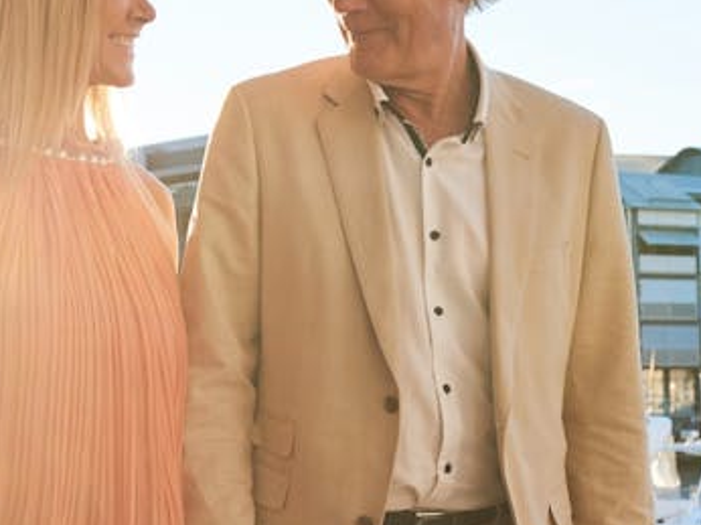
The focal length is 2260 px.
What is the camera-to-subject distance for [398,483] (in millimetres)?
2457

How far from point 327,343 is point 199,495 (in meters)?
0.22

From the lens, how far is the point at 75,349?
7.93 feet

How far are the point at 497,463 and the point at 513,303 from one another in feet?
0.58

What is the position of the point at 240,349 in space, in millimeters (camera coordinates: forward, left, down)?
(2480, 121, 96)

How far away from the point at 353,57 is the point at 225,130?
0.57 ft

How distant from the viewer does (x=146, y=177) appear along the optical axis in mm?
2644

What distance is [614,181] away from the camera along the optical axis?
2740mm

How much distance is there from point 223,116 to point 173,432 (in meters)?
0.38

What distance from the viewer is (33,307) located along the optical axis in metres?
2.40

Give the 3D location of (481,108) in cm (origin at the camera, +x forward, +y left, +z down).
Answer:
(258, -15, -18)

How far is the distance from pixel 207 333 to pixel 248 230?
0.14m

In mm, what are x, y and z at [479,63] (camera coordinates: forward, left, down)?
(2630, -150, -231)

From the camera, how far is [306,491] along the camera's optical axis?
2453 millimetres

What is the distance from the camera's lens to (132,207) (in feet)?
8.30

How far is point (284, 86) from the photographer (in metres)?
2.61

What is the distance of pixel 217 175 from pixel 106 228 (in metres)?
0.15

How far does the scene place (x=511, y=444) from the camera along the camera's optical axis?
2.45 metres
